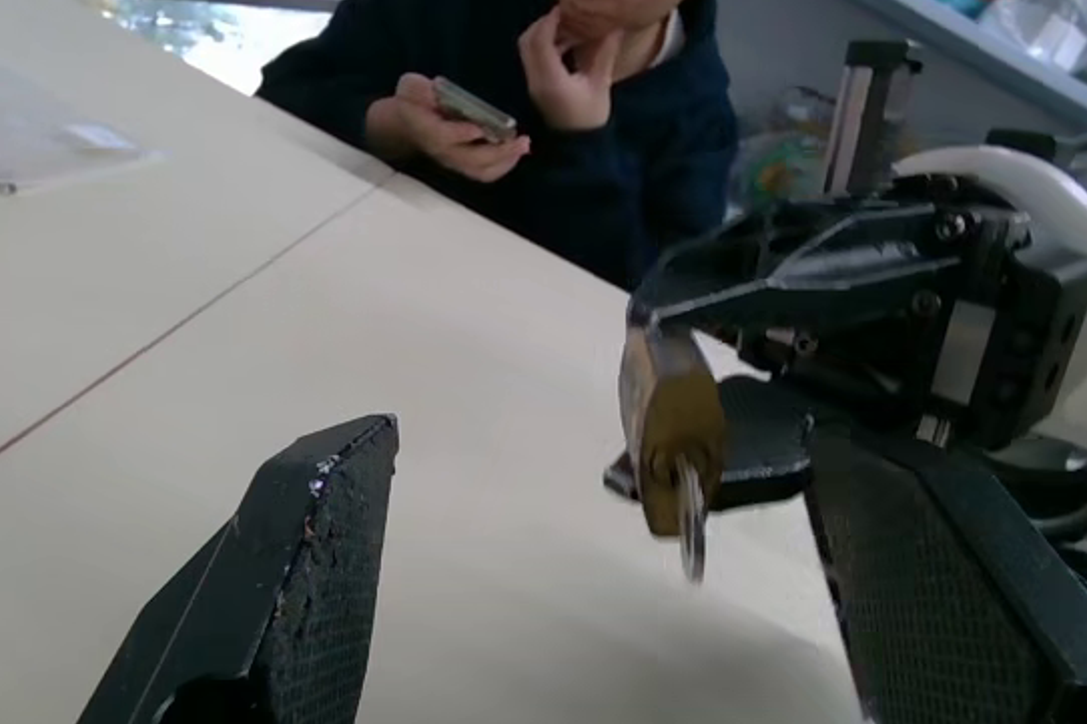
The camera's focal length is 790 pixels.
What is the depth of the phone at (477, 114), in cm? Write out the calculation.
True size ≈ 7.5 cm
Edges: (436, 90), (513, 136)
Size in pixels = √((513 - 436)² + (136 - 90)²) = 90 px
Depth = focal length × true size / size in pixels = 790 × 7.5 / 90 = 65.8 cm
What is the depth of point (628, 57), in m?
0.78
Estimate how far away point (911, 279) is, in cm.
13.5
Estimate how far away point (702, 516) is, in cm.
10.4
